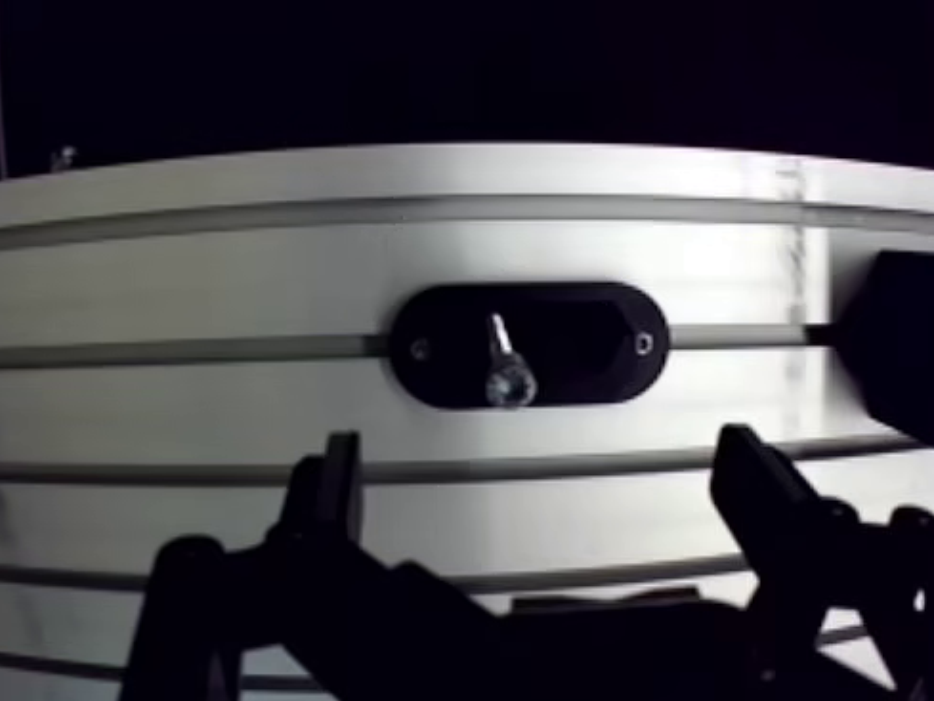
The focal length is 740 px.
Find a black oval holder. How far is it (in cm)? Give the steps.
Location: (591, 344)
Edges: (385, 349), (669, 340)
Apparent size = √((669 − 385)² + (349 − 340)²) = 284 px
True size ≈ 10.6 cm
Distance = focal length × true size / apparent size = 740 × 10.6 / 284 = 27.6 cm
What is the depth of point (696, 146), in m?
0.260
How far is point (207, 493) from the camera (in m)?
0.283
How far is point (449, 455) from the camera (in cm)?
28.0
